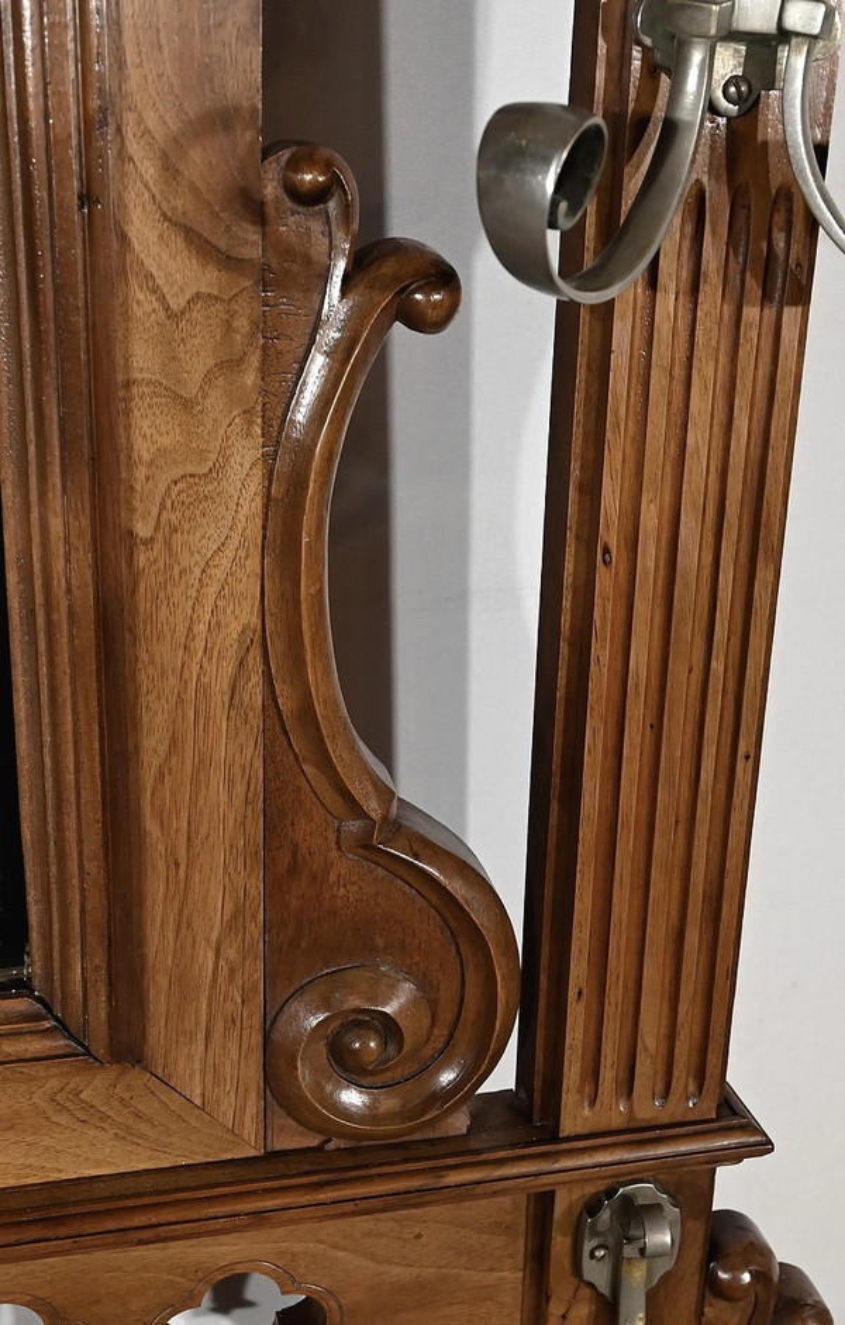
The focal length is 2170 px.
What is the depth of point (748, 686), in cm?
75.7
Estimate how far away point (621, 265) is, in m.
0.649
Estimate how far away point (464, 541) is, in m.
0.841
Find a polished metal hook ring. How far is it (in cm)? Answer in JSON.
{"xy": [568, 179], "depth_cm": 62.2}
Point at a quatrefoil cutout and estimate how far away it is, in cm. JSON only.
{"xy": [255, 1300], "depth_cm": 93.4}
